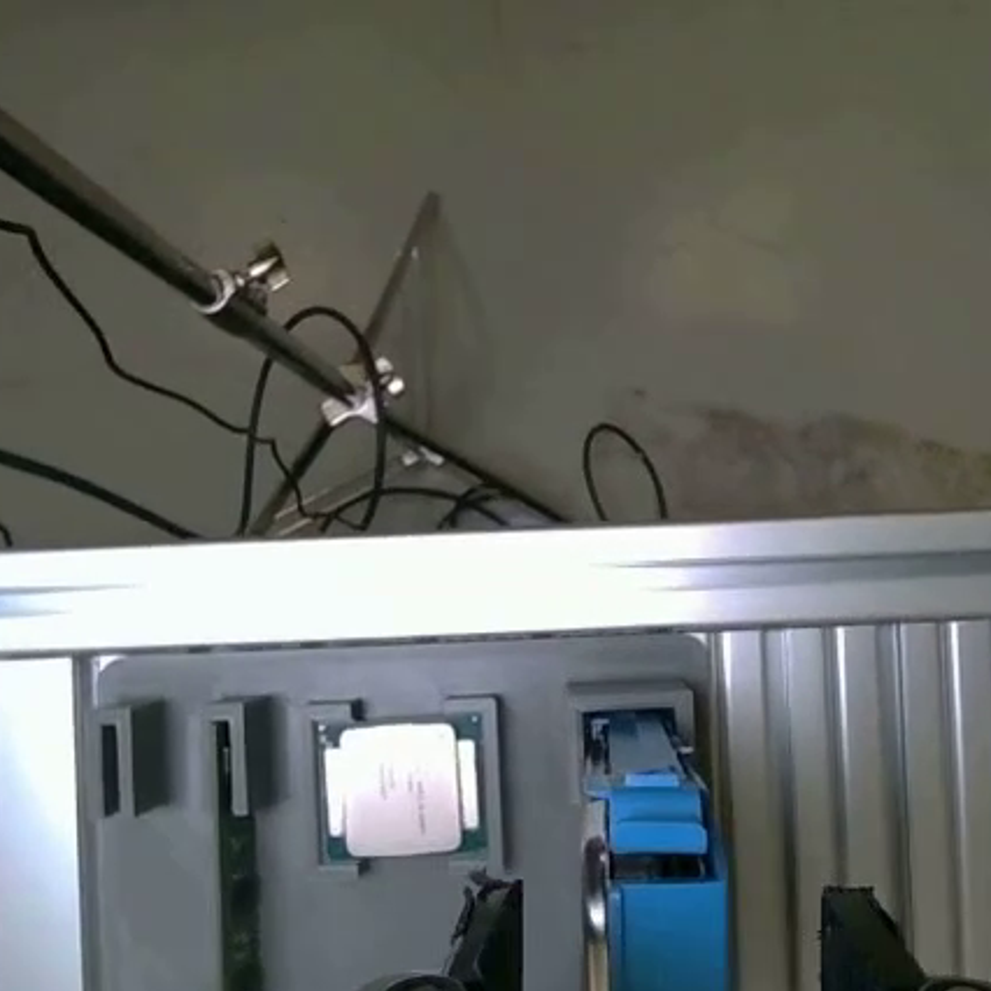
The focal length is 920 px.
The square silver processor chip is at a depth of 29 centimeters.
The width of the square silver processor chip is 4 centimeters.
